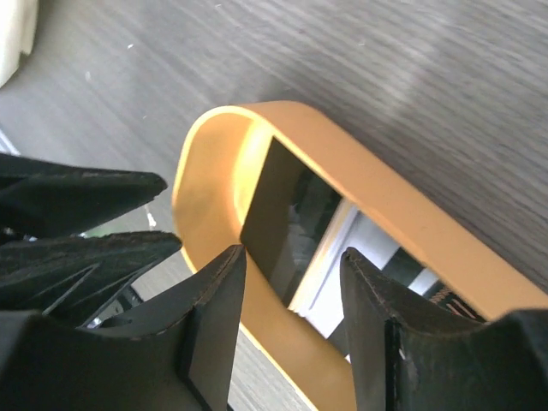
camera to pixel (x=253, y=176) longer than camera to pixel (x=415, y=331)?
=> Yes
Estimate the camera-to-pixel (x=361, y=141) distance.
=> 15.8 cm
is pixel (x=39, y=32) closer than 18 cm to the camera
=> No
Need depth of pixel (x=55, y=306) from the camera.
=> 17.3 cm
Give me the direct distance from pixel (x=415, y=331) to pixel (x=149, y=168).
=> 25.1 cm
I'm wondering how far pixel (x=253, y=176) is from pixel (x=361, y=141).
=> 6.4 cm
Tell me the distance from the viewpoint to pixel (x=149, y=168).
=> 27.8 cm
